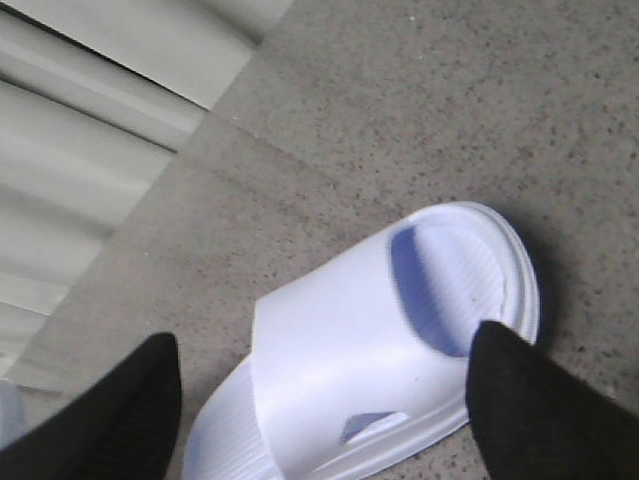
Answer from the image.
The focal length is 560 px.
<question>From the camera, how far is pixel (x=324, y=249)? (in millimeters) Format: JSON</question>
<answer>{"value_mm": 363}</answer>
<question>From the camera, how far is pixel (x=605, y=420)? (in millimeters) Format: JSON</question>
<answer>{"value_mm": 78}</answer>
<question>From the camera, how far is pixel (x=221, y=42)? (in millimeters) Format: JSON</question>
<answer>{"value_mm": 601}</answer>
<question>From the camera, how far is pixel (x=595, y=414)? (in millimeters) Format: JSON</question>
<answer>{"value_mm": 79}</answer>
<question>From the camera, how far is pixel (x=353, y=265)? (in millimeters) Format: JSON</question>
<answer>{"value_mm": 261}</answer>
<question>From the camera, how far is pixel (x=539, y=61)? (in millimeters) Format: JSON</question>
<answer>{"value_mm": 272}</answer>
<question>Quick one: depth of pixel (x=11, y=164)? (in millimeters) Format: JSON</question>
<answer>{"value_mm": 689}</answer>
